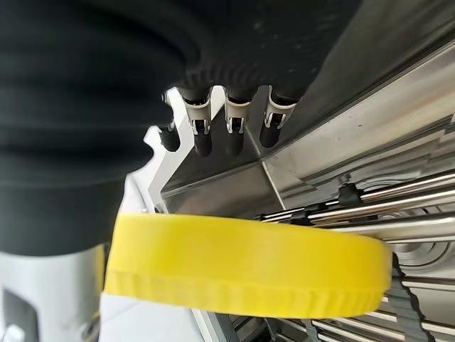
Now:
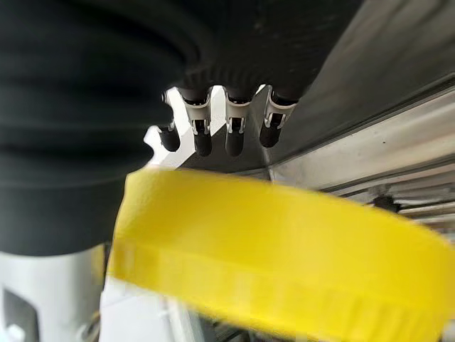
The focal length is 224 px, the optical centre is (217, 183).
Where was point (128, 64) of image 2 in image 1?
on the gripper
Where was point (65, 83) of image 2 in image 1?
on the gripper
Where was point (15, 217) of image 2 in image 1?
on the gripper
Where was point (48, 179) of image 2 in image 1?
on the gripper
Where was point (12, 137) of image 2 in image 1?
on the gripper
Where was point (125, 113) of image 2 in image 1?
on the gripper
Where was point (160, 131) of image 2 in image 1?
on the gripper
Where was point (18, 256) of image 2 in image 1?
on the gripper
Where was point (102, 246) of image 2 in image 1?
on the gripper
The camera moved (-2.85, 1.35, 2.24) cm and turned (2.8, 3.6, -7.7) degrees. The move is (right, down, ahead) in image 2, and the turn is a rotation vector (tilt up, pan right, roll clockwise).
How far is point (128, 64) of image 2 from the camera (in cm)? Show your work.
Same point in image 1: it moves with the camera, so can't triangulate
Depth by eye ≈ 4.8 cm
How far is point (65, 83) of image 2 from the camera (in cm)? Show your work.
Same point in image 1: it moves with the camera, so can't triangulate
Depth by eye ≈ 4.1 cm
